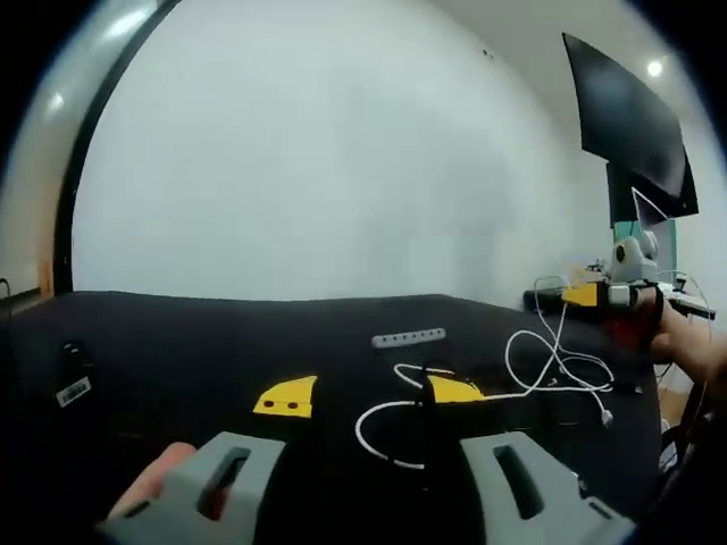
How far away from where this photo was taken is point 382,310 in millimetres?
528

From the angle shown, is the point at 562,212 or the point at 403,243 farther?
the point at 562,212

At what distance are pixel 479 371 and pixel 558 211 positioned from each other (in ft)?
5.908

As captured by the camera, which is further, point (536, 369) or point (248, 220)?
point (248, 220)

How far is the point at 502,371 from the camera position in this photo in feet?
0.751

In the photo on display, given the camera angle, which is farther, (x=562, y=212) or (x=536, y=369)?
(x=562, y=212)

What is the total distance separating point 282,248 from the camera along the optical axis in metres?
0.551

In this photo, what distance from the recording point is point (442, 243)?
2.597 feet

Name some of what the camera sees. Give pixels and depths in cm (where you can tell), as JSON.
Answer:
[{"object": "small grey strip", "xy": [409, 337], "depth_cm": 32.7}, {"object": "dark monitor", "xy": [631, 119]}, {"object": "black table", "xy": [170, 341], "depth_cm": 21.5}, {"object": "white wire", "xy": [545, 369]}, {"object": "thin black upright post", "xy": [425, 392]}]

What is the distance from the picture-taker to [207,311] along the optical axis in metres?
0.370

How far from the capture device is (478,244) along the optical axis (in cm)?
88.5

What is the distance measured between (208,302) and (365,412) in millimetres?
444

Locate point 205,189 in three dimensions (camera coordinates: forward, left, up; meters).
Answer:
(0.440, 0.381, 0.193)

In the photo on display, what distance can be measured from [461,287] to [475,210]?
310 millimetres

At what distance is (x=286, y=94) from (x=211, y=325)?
0.595m

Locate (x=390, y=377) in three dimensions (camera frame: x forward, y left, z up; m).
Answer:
(0.223, -0.021, -0.105)

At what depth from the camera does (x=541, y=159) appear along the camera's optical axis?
1180 millimetres

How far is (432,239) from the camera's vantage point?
2.516 feet
